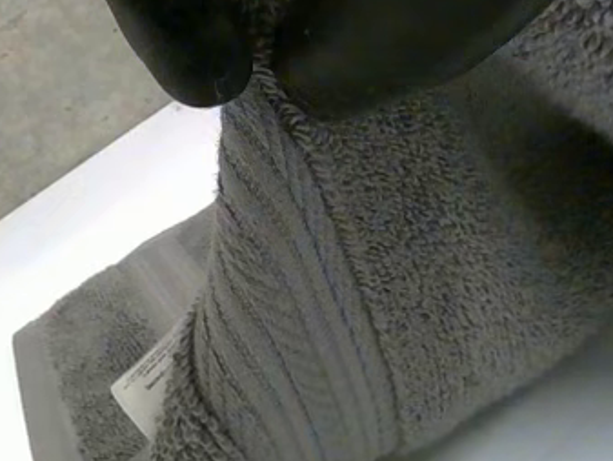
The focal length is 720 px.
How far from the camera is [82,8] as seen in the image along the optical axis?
62.1 cm

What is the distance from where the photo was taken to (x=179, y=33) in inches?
4.41

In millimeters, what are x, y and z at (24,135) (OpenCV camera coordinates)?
(-259, -87, 625)

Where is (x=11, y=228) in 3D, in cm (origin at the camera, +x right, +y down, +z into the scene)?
(-26.0, -0.1, 60.4)

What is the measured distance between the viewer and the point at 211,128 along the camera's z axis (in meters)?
0.594

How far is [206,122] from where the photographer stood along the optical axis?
1.986 feet

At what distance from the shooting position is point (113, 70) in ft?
2.134

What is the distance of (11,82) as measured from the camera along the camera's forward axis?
0.608 m

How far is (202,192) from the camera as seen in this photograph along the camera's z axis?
0.500 metres

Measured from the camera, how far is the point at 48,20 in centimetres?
60.9

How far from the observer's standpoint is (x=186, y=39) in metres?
0.112
